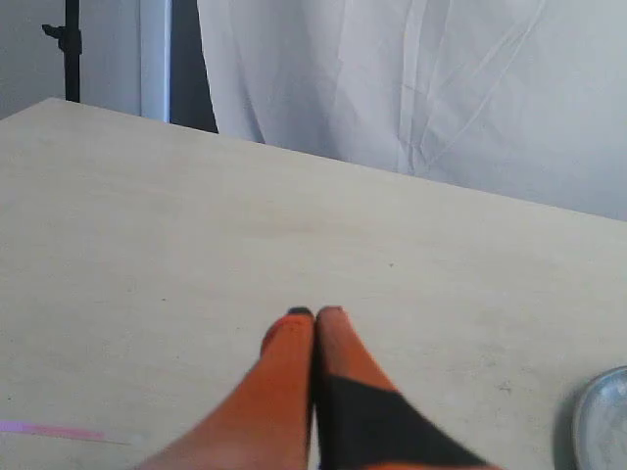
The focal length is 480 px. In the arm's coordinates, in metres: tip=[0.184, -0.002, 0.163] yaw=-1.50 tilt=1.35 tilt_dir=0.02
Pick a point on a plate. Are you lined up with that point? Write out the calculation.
Plate: at (600, 425)
Where the gripper would land if it went straight down: below the picture
Offset right in the picture: about 0.238 m
Offset up in the picture: about 0.116 m
Picture right, in the arm's axes = (cos(yaw), sin(yaw)) = (cos(-1.50), sin(-1.50)) = (0.071, -0.997)
Picture up, in the arm's axes = (-sin(yaw), cos(yaw)) = (0.997, 0.071)
Move = offset right * picture right + offset up * picture up = 0.238 * (0.071, -0.997) + 0.116 * (0.997, 0.071) = (0.133, -0.229) m
Goal = tip + move = (0.184, -0.002) + (0.133, -0.229) = (0.317, -0.231) m
Distance to move = sqrt(0.133^2 + (-0.229)^2) = 0.265 m
Lined up (within 0.02 m)? 0.265 >= 0.02, so no
